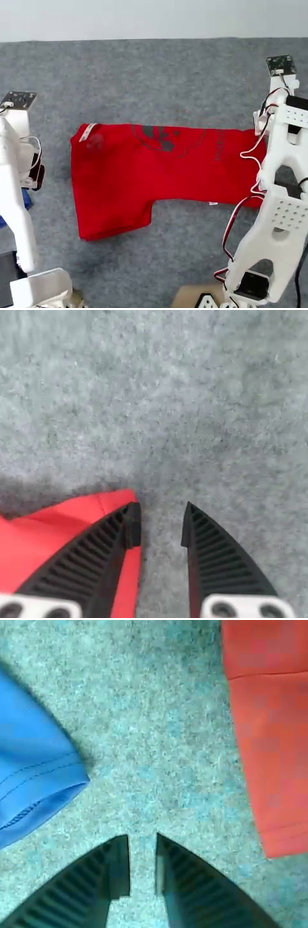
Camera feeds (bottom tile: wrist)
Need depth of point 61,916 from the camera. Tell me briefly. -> Depth: 9.3 centimetres.
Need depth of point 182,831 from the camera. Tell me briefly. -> Depth: 21.7 centimetres.
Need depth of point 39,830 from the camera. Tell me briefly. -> Depth: 21.6 centimetres.
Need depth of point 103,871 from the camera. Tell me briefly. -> Depth: 11.3 centimetres.
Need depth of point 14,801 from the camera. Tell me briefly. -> Depth: 18.7 centimetres.
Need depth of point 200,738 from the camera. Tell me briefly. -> Depth: 20.0 centimetres.
